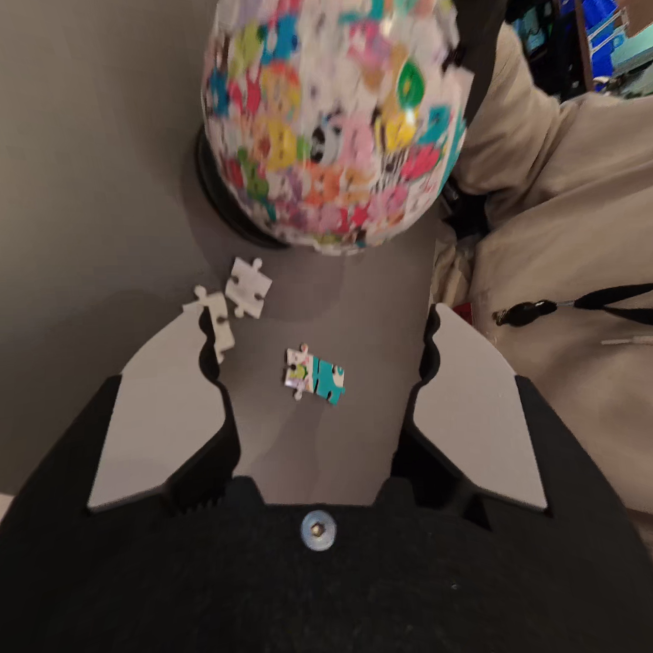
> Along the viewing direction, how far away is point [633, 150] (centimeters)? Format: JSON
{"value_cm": 36.9}
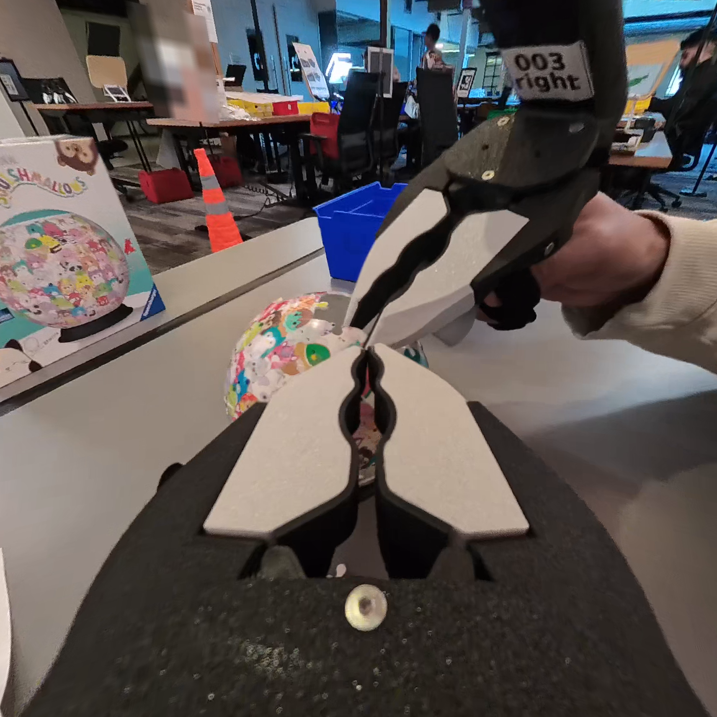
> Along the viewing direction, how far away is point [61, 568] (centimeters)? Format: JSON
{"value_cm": 20.5}
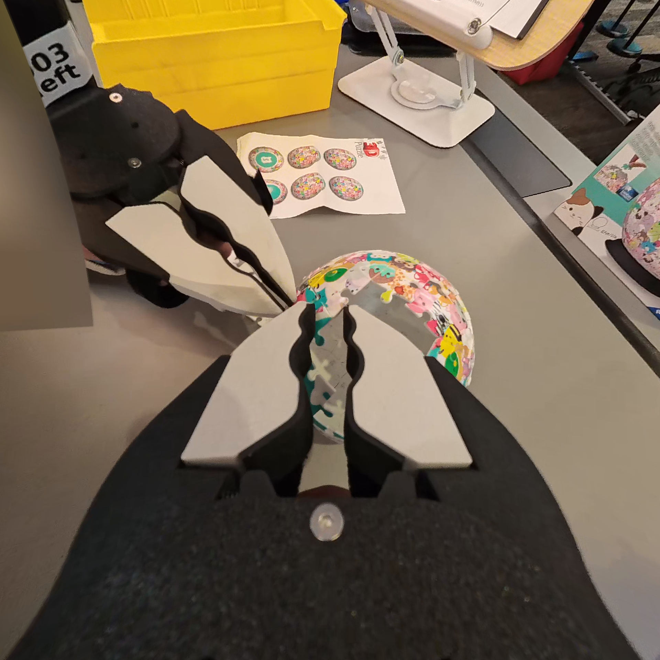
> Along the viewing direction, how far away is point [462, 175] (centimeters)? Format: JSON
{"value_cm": 38.3}
